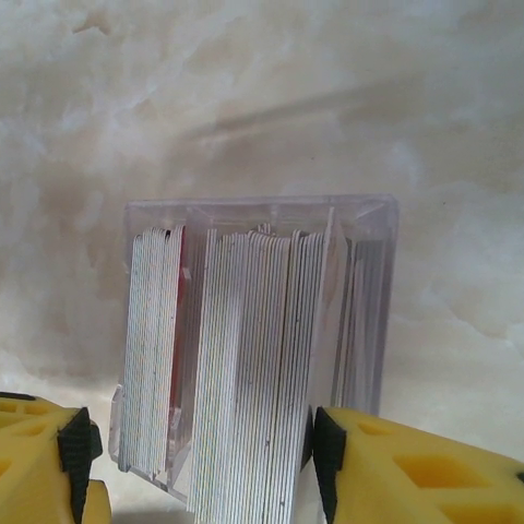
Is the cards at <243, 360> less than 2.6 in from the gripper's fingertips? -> Yes.
